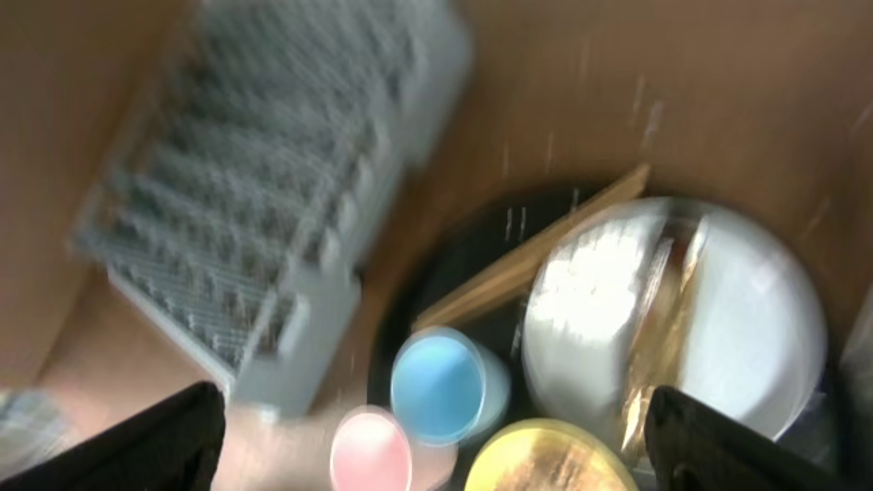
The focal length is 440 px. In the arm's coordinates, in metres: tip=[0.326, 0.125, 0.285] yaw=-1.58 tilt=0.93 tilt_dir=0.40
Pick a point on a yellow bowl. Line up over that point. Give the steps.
Yellow bowl: at (540, 456)
Where the gripper would land: (610, 424)
Offset right in the picture ≈ -0.050 m
Offset up in the picture ≈ -0.021 m
Picture right, in the arm's axes = (cos(yaw), sin(yaw)) = (cos(-1.58), sin(-1.58)) = (-0.009, -1.000)
Picture up, in the arm's axes = (-sin(yaw), cos(yaw)) = (1.000, -0.009)
Move = offset right · picture right + offset up · picture up = -0.050 · (-0.009, -1.000) + (-0.021) · (1.000, -0.009) = (-0.021, 0.050) m
Target = tip + move = (0.326, 0.125) + (-0.021, 0.050) = (0.305, 0.175) m
Length of the move = √((-0.021)² + 0.050²) = 0.054 m
Already lined up (within 0.02 m)? 0.054 ≥ 0.02, so no
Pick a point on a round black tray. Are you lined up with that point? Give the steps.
Round black tray: at (510, 222)
Where the gripper would land: (610, 424)
Offset right in the picture ≈ -0.066 m
Offset up in the picture ≈ 0.178 m
Picture right, in the arm's axes = (cos(yaw), sin(yaw)) = (cos(-1.58), sin(-1.58)) = (-0.009, -1.000)
Picture up, in the arm's axes = (-sin(yaw), cos(yaw)) = (1.000, -0.009)
Move = offset right · picture right + offset up · picture up = -0.066 · (-0.009, -1.000) + 0.178 · (1.000, -0.009) = (0.179, 0.064) m
Target = tip + move = (0.326, 0.125) + (0.179, 0.064) = (0.505, 0.189) m
Length of the move = √(0.179² + 0.064²) = 0.190 m
Lined up (within 0.02 m)? 0.190 ≥ 0.02, so no
